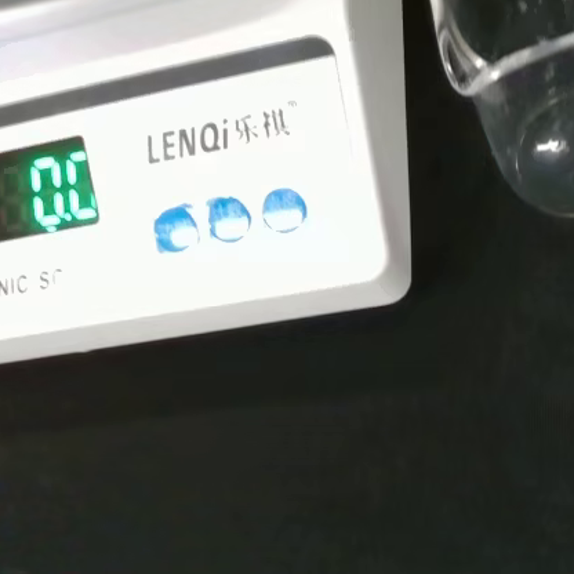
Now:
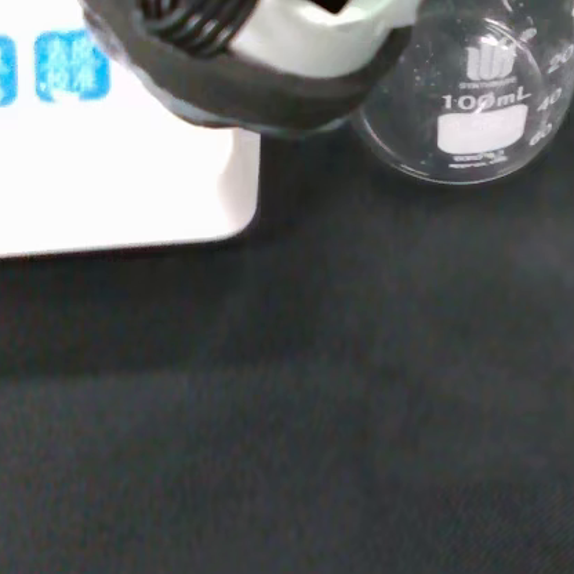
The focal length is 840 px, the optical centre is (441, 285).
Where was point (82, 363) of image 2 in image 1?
[316, 390]
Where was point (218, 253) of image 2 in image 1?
[392, 304]
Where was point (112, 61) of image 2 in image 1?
[308, 201]
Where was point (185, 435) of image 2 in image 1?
[383, 438]
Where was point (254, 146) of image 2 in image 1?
[406, 237]
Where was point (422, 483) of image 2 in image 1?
[535, 470]
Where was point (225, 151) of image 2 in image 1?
[386, 255]
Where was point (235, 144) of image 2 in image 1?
[392, 248]
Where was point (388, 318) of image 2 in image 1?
[508, 349]
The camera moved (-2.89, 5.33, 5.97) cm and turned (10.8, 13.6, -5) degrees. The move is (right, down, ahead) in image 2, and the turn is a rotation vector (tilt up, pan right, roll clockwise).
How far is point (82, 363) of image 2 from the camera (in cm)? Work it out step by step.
In image 1: (316, 390)
Lens distortion: small
With the camera's turn undone = (316, 390) rotated by (-10.8, -13.6, 5) degrees = (72, 549)
Disparity in y = 549 - 363 = 186 px
Pixels from centre = 549 - 285 = 264 px
Depth = (focal length * move down - pixels from centre * move ahead) / disparity = (840 * 5.33 - 264 * 5.97) / 186 = (4477.2 - 1576.08) / 186 = 2901.12 / 186 = 15.6 cm
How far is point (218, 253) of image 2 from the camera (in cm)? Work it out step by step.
In image 1: (392, 304)
Lens distortion: small
With the camera's turn undone = (392, 304) rotated by (-10.8, -13.6, 5) degrees = (172, 456)
Disparity in y = 456 - 253 = 203 px
Pixels from centre = 456 - 285 = 171 px
Depth = (focal length * move down - pixels from centre * move ahead) / disparity = (840 * 5.33 - 171 * 5.97) / 203 = (4477.2 - 1020.87) / 203 = 3456.33 / 203 = 17.0 cm
